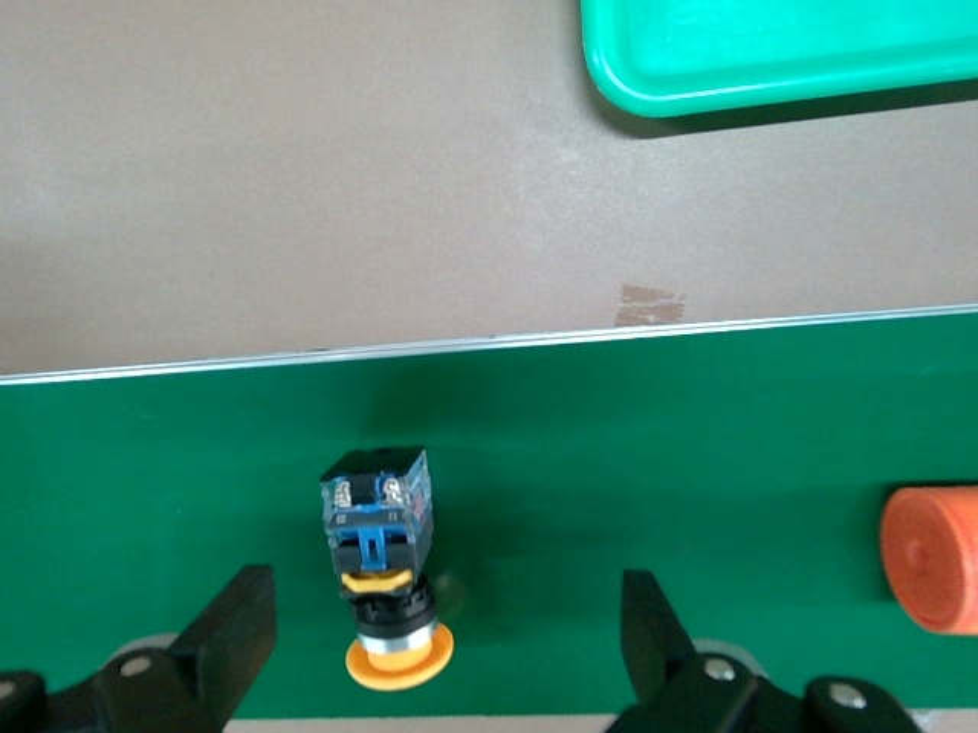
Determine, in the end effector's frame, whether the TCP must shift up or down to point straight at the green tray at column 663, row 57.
Up
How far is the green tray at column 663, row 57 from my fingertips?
Roughly 23.0 cm
